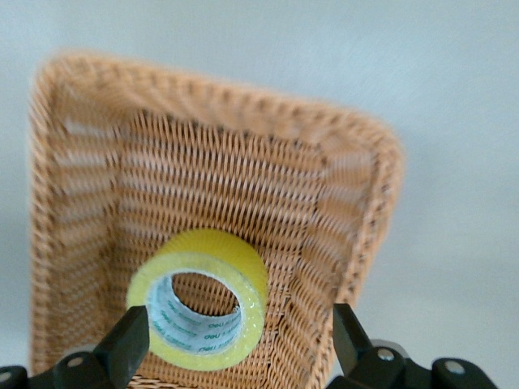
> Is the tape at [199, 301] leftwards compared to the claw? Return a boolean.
true
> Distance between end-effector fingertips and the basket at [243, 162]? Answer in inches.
5 inches
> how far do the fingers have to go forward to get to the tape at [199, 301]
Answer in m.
0.13 metres
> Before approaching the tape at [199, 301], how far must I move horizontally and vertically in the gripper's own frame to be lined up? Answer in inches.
2 inches left, then 2 inches down
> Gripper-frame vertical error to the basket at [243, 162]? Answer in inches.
3 inches up
